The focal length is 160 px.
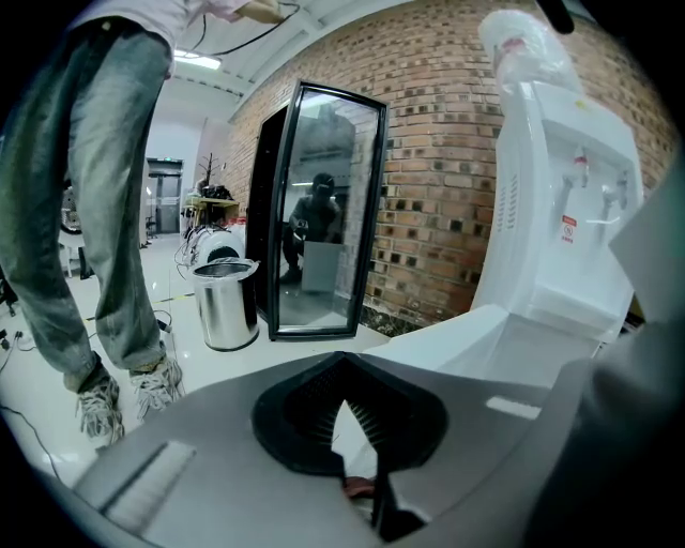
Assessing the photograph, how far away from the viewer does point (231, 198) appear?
1.70 m

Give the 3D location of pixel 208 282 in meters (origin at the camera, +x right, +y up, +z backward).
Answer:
(-0.440, -0.031, -0.444)

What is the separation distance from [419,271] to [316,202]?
501 millimetres

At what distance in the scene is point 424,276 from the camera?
0.64 m

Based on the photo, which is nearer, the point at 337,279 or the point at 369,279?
the point at 337,279

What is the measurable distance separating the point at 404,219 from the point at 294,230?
18.16 inches

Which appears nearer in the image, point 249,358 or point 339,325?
point 249,358

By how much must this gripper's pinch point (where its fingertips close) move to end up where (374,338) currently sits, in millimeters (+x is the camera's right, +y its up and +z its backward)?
(149, -262, -619)

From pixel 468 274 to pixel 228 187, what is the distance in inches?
109.23

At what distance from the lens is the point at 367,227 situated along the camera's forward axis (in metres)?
0.59

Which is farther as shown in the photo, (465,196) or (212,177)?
(212,177)

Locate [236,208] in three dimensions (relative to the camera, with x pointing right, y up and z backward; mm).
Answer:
(-1305, 805, -1715)

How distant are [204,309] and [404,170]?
38.37 inches

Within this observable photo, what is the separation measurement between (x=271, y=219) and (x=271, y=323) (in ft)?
1.26

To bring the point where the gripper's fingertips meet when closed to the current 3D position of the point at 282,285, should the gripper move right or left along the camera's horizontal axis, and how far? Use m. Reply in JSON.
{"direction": "left", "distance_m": 0.229}

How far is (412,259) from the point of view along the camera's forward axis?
66.6 centimetres

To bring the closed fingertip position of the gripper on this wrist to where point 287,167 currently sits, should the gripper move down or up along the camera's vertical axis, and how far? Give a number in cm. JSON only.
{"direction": "up", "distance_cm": 40.1}

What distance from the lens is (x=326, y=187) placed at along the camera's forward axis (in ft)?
1.75

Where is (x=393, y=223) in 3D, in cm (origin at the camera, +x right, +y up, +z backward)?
(23.6, 22.5, -69.3)

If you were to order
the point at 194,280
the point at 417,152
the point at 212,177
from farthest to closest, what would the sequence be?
the point at 212,177, the point at 417,152, the point at 194,280

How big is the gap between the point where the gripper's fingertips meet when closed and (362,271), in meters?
0.53

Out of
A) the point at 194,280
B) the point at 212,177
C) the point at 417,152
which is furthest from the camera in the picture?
the point at 212,177

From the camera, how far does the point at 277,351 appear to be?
57.7 centimetres

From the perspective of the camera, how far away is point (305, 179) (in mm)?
504

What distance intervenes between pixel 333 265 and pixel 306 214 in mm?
217

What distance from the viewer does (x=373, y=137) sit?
1.682 ft

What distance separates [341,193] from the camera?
55.5 centimetres
